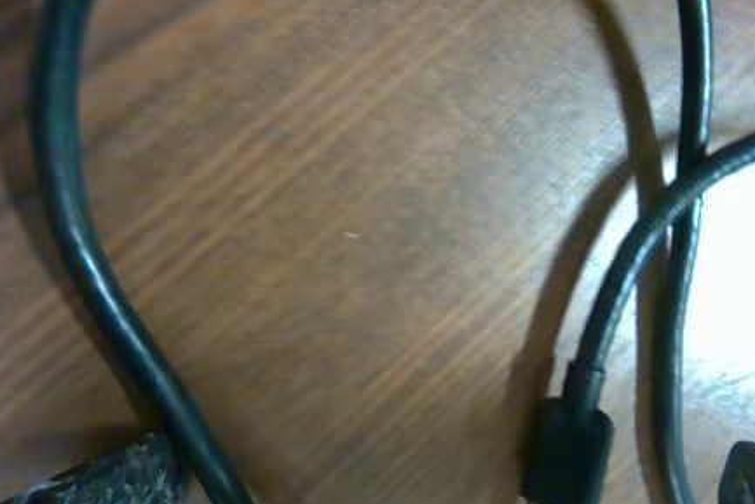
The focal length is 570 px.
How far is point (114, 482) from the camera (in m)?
0.076
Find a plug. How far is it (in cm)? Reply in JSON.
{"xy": [571, 435], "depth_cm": 11.0}
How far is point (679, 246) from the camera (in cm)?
12.1
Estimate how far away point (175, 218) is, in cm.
9.6
